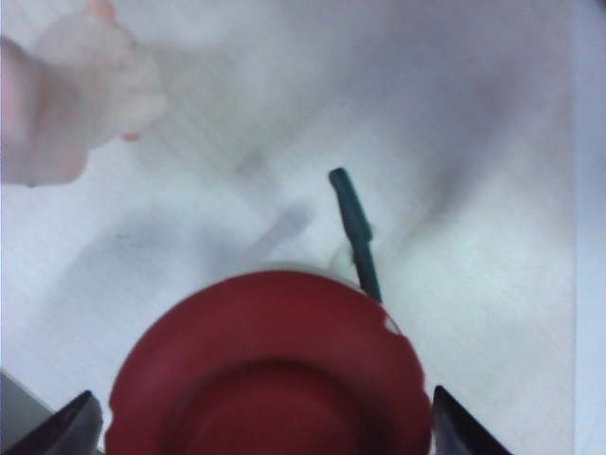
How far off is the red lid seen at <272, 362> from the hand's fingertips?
0.021 m
